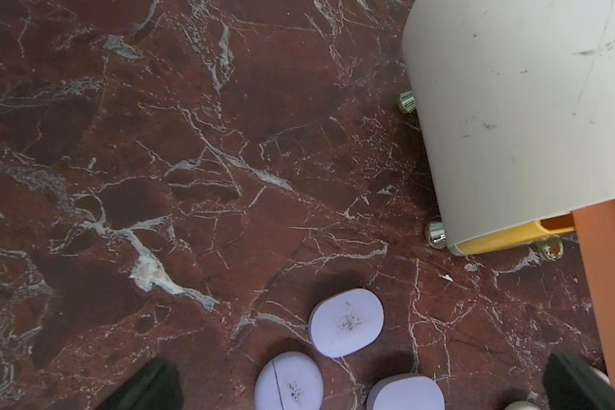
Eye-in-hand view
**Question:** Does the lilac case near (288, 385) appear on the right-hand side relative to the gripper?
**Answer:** no

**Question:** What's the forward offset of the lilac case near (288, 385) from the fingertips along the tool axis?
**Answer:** Roughly 11.4 centimetres ahead of the tips.

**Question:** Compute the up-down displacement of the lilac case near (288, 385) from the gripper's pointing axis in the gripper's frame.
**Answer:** The lilac case near (288, 385) is 17.6 centimetres down.

